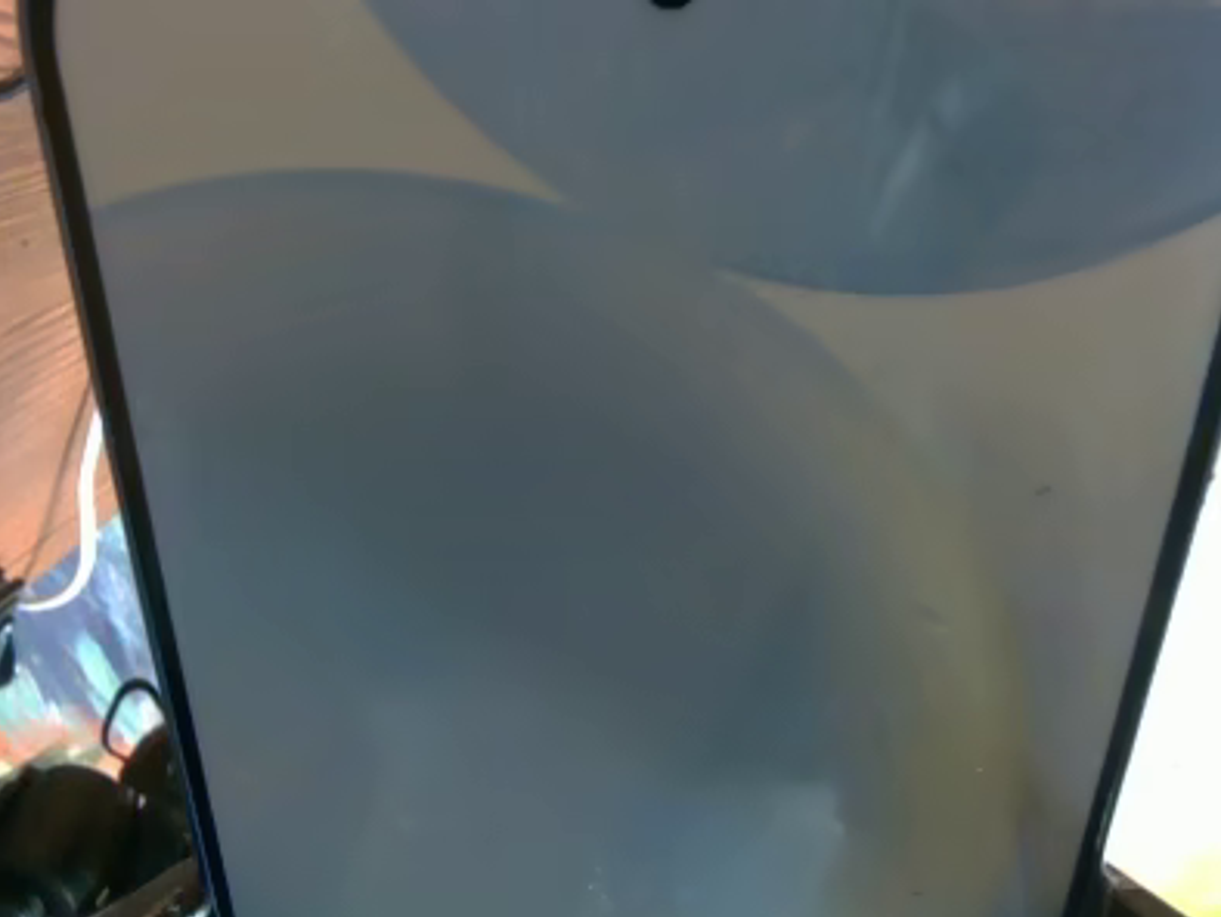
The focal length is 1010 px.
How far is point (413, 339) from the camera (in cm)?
6.6
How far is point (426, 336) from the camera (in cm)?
6.6
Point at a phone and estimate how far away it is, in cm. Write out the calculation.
Pixel: (670, 621)
Opposite edges: (137, 557), (1182, 557)
Size in the image = 1182 - 137 = 1045 px
Real size ~ 7.3 cm
Depth = focal length * real size / size in the image = 1010 * 7.3 / 1045 = 7.1 cm
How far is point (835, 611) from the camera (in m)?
0.072
